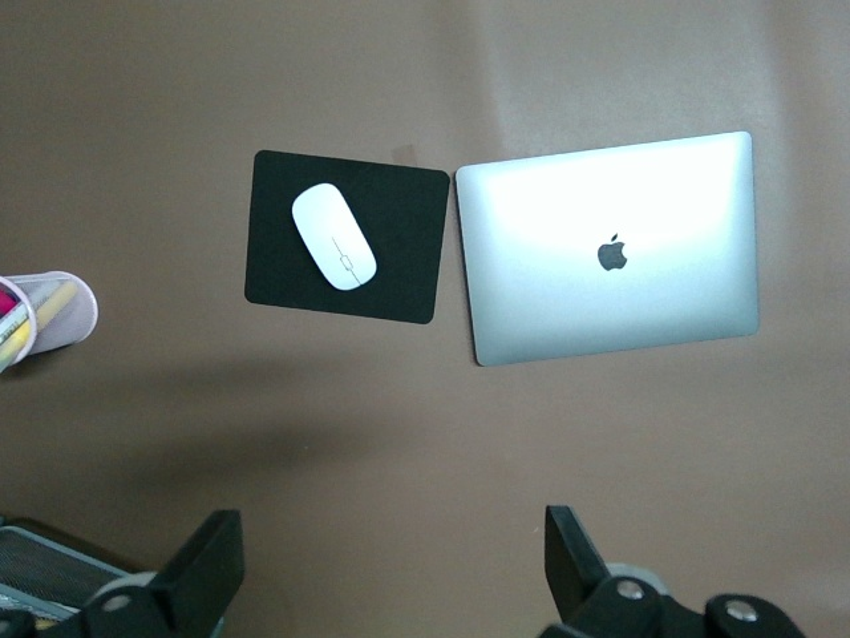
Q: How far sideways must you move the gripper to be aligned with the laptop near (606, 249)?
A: Around 0.195 metres to the right.
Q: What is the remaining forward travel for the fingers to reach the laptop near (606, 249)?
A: It's 0.384 metres.
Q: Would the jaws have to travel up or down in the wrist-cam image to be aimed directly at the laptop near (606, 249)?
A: In the picture, up.
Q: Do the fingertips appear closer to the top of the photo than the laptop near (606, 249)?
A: No.
